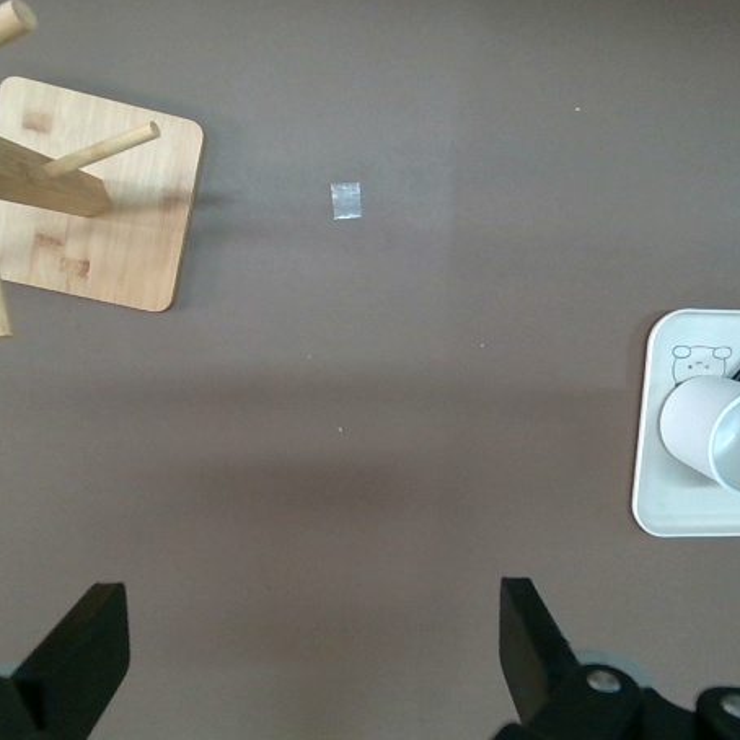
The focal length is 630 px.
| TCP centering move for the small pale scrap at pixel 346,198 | right by 0.0 cm, up by 16.2 cm |
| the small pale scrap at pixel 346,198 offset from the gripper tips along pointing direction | 38.6 cm |
